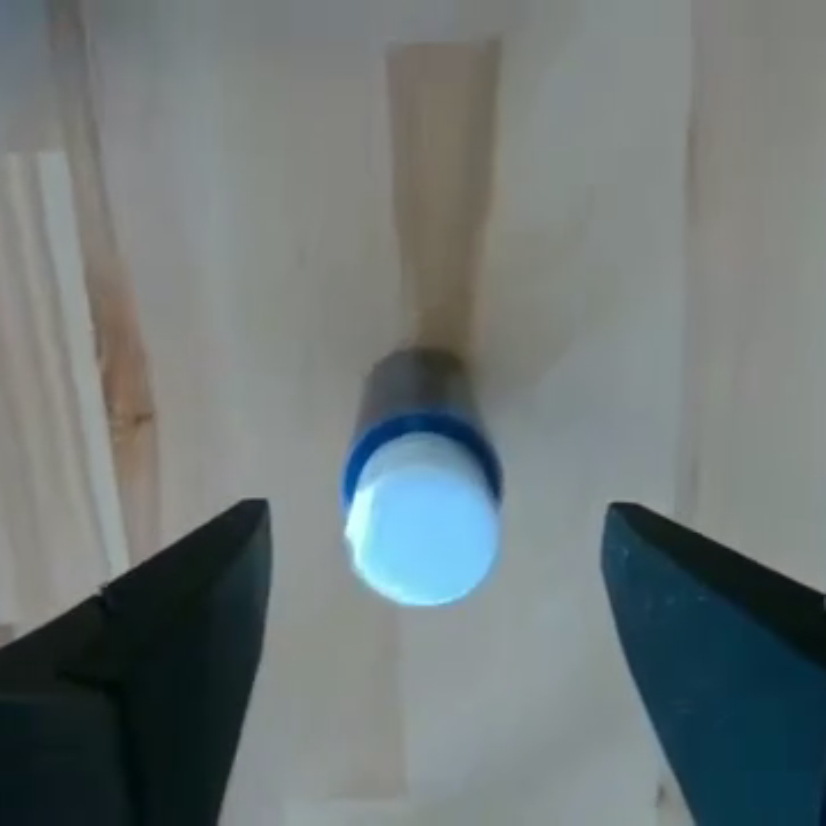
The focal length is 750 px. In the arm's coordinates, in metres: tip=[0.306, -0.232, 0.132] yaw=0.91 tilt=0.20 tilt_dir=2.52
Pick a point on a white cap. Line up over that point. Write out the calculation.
White cap: pixel (423, 517)
Going straight down, the gripper lands at: (428, 507)
Offset right in the image ≈ 0.000 m
Offset up in the image ≈ -0.001 m
Image right, in the arm's axes = (cos(yaw), sin(yaw)) = (cos(0.91), sin(0.91)) = (0.614, 0.790)
Image up, in the arm's axes = (-sin(yaw), cos(yaw)) = (-0.790, 0.614)
Move = offset right × image right + offset up × image up = 0.000 × (0.614, 0.790) + (-0.001) × (-0.790, 0.614) = (0.001, -0.001) m
New position = tip + move = (0.306, -0.232) + (0.001, -0.001) = (0.307, -0.233) m
Distance to move = √(0.001² + (-0.001)²) = 0.001 m
Lined up to begin with (within 0.02 m)? 0.001 < 0.02, so yes
